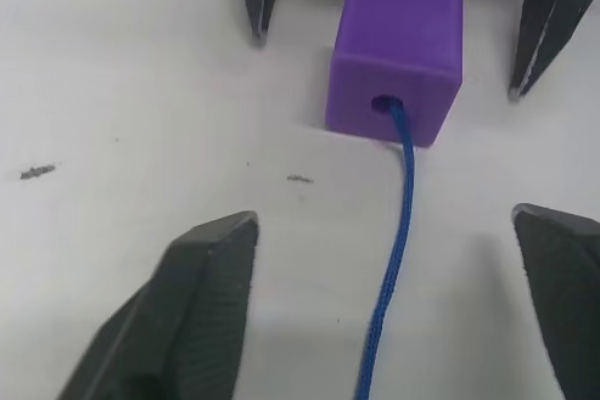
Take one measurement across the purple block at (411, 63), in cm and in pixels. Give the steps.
Actual size ≈ 2.8 cm
Edge pixels: (334, 49), (461, 72)
Size in pixels = √((461 − 334)² + (72 − 49)²) = 129 px
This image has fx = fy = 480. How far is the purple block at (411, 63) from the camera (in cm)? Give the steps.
Depth = focal length × actual size ÷ size in pixels = 480 × 2.8 ÷ 129 = 10.4 cm
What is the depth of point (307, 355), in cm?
9.9
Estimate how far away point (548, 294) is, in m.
0.08
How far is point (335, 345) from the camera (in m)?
0.10
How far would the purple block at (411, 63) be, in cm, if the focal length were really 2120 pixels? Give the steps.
Depth = focal length × actual size ÷ size in pixels = 2120 × 2.8 ÷ 129 = 46.0 cm
